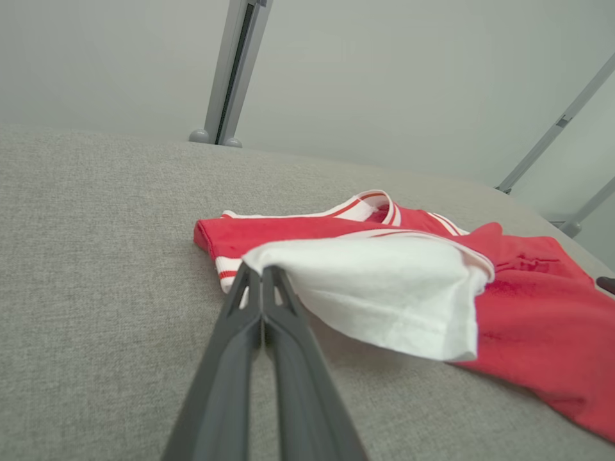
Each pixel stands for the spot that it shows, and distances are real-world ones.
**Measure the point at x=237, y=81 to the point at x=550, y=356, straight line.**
Best guess: 58.0 centimetres.

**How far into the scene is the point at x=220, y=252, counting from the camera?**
Approximately 16.2 centimetres.

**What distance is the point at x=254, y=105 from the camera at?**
60.9 centimetres or so.

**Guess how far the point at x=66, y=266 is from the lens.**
Its depth is about 13.5 centimetres.

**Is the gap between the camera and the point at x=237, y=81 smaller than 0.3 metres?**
no

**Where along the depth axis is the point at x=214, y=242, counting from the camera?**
16.6 centimetres from the camera.

